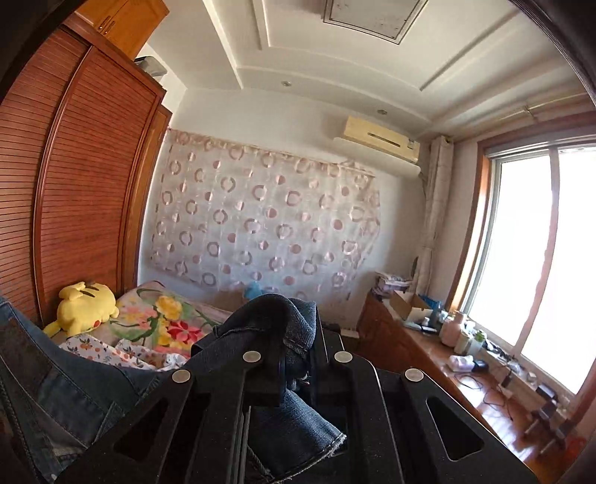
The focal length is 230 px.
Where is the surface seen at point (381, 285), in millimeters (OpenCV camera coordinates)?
(803, 274, 2084)

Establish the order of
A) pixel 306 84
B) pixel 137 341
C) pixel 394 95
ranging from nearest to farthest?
pixel 137 341, pixel 394 95, pixel 306 84

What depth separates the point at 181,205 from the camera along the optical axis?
6.888 ft

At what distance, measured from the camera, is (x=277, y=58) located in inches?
53.19

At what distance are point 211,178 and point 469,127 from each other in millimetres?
2411

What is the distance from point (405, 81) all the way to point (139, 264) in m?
3.079

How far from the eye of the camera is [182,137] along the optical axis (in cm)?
200.1

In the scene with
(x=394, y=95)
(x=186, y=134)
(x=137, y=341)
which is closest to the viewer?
(x=137, y=341)

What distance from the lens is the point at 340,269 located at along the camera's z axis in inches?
86.04

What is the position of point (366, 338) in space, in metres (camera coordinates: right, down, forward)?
(0.662, 0.783, 2.031)

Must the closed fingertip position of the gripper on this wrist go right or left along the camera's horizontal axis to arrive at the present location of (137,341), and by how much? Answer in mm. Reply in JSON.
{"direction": "left", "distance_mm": 852}

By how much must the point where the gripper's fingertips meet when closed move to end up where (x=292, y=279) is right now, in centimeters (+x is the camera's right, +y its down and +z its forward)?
(-4.2, 18.0, 208.0)

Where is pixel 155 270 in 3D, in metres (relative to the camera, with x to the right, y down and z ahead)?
(-1.543, 0.158, 2.193)

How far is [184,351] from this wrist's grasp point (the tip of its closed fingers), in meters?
1.231

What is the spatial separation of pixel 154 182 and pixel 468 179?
3.067 m

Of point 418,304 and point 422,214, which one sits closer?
point 418,304

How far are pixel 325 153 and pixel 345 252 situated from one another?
0.974m

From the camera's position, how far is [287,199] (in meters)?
2.110

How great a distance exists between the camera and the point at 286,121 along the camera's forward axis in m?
2.013

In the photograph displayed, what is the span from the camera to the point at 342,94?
1681 mm

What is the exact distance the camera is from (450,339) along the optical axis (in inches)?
49.86

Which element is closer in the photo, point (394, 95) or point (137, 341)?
point (137, 341)

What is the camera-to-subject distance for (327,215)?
2128 mm

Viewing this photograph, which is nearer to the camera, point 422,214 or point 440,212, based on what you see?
point 440,212

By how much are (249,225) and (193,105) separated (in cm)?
152.9

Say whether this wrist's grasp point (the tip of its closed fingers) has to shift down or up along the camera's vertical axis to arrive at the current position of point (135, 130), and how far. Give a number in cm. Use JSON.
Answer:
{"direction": "up", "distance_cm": 75.9}

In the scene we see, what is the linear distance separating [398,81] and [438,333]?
1.939m
